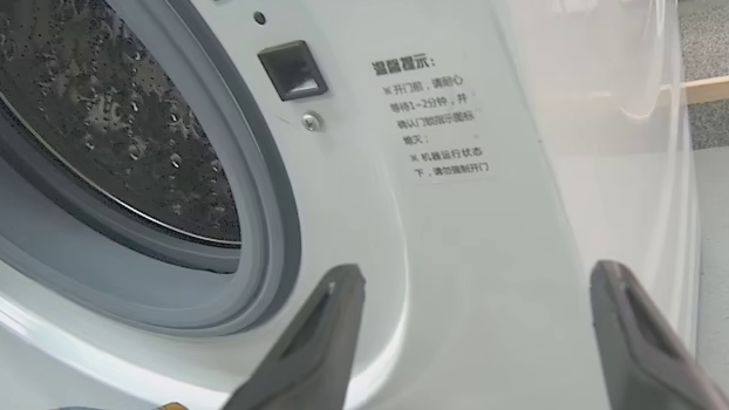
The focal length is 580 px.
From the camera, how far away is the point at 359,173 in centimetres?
25.9

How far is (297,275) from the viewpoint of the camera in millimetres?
341

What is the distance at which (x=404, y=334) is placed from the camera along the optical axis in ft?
0.960

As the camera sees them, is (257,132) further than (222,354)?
No

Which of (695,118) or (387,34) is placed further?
(695,118)

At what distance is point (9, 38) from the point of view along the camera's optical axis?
482mm

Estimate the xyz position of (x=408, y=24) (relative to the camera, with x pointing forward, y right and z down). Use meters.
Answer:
(0.180, 0.014, -0.057)

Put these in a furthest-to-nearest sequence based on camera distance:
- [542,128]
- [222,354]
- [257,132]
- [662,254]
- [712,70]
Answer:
[712,70] → [222,354] → [662,254] → [257,132] → [542,128]

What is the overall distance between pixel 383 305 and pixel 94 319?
30.3 cm

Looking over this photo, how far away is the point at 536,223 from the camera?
20.8 cm

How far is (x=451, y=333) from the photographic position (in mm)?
275

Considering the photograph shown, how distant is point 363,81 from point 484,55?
0.149 feet

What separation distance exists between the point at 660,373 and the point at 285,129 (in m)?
0.210

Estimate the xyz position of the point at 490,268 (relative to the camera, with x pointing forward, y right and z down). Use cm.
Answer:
(23.4, 5.2, 2.7)

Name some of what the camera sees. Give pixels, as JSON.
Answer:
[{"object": "steel drum", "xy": [81, 94]}]

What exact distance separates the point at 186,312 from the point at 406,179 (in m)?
0.272

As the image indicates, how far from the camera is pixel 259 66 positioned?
0.245 metres

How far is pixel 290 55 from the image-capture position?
23.3 cm
